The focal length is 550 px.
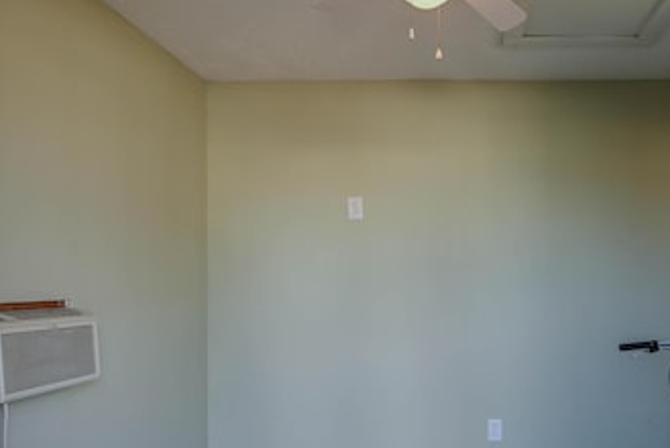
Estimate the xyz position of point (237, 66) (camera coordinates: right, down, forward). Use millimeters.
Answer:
(-449, -775, 3083)

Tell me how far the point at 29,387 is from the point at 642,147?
9.51 ft

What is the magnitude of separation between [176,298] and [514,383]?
1.81m

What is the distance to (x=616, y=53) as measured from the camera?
2.53 m

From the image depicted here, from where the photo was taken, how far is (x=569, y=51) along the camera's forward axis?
8.34 feet

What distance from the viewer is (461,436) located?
2.80m

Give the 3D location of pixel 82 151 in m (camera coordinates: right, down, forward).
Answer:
(-0.89, -0.24, 2.33)

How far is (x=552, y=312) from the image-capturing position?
277 centimetres

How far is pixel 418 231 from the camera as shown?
299 cm

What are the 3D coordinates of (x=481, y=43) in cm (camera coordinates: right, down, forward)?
(69, -81, 253)

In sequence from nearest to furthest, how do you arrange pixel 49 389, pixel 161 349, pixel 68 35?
pixel 49 389 < pixel 68 35 < pixel 161 349

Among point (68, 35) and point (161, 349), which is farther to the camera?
point (161, 349)

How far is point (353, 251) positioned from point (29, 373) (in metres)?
1.61

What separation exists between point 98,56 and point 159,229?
0.76 metres

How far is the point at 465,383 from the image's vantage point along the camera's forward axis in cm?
283

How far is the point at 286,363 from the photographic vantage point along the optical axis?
3078 millimetres

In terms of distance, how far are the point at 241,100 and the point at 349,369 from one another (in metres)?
1.59

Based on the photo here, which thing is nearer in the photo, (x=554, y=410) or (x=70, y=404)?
(x=70, y=404)

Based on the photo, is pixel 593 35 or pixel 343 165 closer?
pixel 593 35

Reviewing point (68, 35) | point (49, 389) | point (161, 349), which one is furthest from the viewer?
point (161, 349)

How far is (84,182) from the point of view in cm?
232

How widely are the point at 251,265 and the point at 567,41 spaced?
1977mm

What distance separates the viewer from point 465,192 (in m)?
2.95
